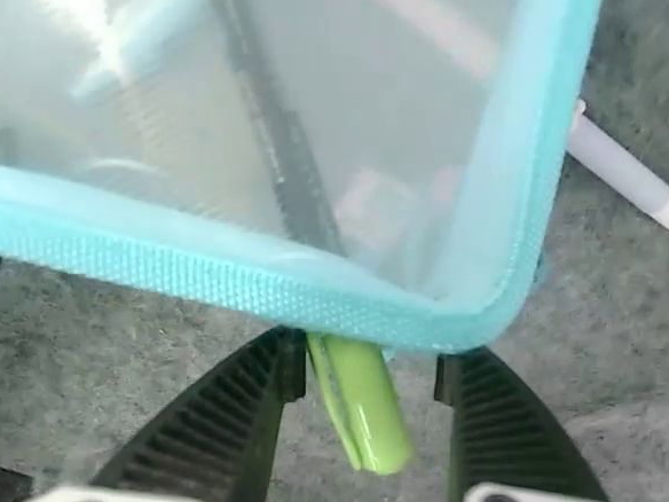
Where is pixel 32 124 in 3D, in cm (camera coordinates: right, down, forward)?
(-10.8, -4.5, 19.0)

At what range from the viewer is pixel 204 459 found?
0.286 ft

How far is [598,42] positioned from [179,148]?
156 mm

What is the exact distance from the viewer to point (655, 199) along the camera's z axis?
19.6cm

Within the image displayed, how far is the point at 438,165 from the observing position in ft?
0.643

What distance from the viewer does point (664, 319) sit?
21.8 centimetres

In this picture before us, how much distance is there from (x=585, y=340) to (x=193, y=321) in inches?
6.82

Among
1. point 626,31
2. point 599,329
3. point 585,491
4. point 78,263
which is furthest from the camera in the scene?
point 599,329

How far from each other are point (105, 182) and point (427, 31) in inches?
5.13

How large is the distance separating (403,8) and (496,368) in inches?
4.95

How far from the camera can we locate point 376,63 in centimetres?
18.3

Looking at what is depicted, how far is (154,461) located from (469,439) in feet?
0.177

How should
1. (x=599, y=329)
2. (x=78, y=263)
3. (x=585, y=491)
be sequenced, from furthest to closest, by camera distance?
(x=599, y=329), (x=78, y=263), (x=585, y=491)

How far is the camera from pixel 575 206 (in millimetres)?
201

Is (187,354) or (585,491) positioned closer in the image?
(585,491)

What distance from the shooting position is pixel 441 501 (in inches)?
10.42

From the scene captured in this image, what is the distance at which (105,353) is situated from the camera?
239 millimetres

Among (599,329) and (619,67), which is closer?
(619,67)

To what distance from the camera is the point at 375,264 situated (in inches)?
8.33

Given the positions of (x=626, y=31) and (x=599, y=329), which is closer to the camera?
(x=626, y=31)

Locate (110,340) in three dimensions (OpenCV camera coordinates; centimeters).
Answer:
(-10.0, 4.0, 23.6)

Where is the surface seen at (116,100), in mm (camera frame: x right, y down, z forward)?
(-79, -55, 192)

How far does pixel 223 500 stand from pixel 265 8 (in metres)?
0.156
